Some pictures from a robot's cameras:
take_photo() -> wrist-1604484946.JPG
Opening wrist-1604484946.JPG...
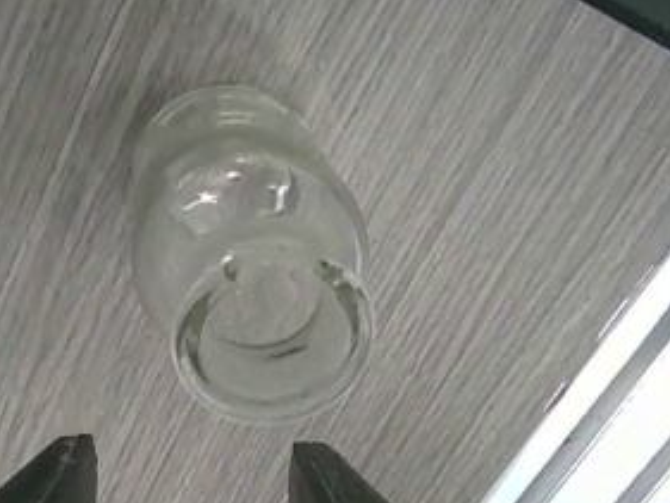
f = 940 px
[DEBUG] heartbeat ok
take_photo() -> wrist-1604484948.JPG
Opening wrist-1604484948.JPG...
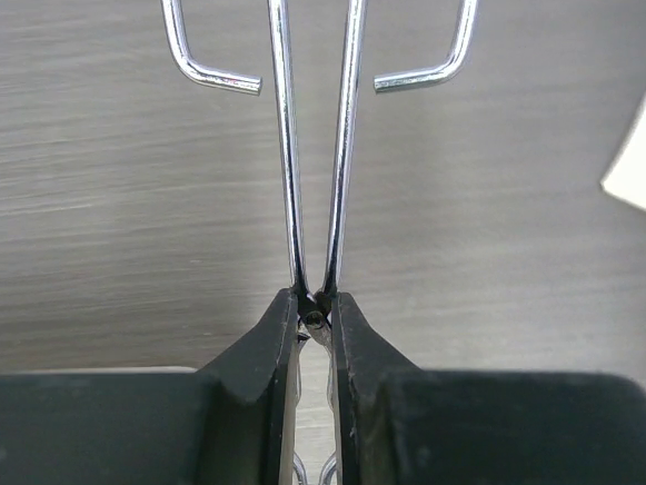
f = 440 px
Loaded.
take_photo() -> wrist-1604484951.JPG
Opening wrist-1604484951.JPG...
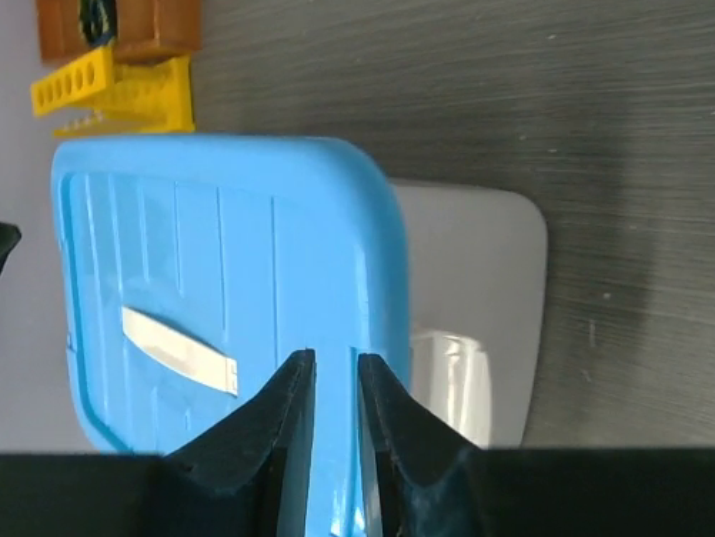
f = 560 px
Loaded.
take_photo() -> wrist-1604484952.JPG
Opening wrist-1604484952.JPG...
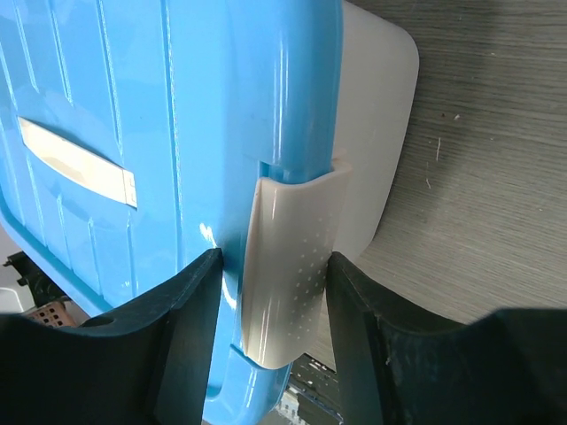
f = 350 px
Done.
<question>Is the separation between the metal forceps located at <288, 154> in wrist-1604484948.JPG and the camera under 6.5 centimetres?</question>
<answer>No</answer>
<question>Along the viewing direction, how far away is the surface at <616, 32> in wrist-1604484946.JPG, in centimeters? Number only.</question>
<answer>23.2</answer>
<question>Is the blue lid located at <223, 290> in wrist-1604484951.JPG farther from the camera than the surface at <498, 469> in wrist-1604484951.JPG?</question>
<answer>Yes</answer>
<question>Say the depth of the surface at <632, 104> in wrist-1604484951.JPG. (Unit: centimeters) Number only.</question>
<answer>30.6</answer>
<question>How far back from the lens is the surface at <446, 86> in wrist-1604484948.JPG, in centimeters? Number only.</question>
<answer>38.6</answer>
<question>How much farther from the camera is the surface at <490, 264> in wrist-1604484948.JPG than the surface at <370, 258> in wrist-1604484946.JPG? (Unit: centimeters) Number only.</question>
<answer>13.0</answer>
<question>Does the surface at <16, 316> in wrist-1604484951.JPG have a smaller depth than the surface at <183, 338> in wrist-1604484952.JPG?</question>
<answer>No</answer>
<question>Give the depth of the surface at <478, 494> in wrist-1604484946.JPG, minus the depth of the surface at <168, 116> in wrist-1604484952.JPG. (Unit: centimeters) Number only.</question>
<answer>14.7</answer>
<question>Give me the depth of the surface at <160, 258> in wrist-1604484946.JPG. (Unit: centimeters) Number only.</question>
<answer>18.2</answer>
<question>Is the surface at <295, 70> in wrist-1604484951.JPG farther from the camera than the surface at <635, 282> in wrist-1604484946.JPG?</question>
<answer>Yes</answer>
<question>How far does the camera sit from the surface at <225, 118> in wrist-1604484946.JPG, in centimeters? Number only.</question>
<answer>20.3</answer>
